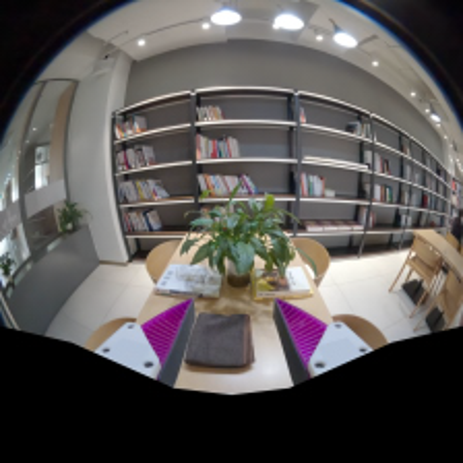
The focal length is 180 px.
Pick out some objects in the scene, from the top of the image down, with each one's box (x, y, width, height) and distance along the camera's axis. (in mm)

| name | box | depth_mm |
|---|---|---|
| row of books | [114, 116, 33, 22] | 1593 |
| row of books | [196, 134, 44, 25] | 1785 |
| row of books | [116, 145, 39, 27] | 1788 |
| row of books | [300, 172, 25, 24] | 1894 |
| row of books | [198, 174, 60, 22] | 1927 |
| row of books | [118, 180, 51, 23] | 1947 |
| row of books | [122, 209, 39, 25] | 2075 |
| wooden chair | [291, 238, 40, 47] | 1017 |
| wooden chair | [145, 240, 37, 43] | 1029 |
| wooden table | [136, 244, 197, 151] | 356 |
| dark gray folded cloth | [184, 312, 70, 56] | 421 |
| wooden chair | [85, 318, 51, 33] | 483 |

